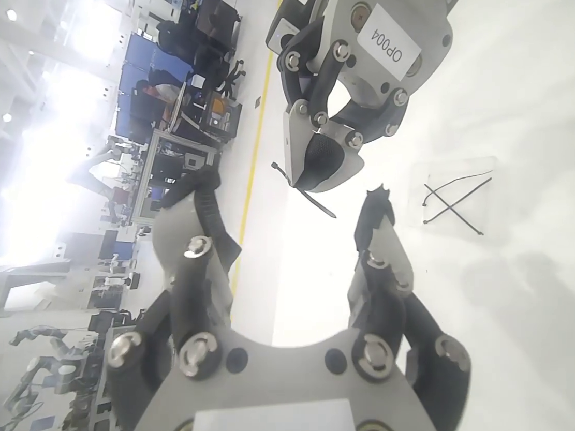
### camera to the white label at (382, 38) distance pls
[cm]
That's 13.1 cm.

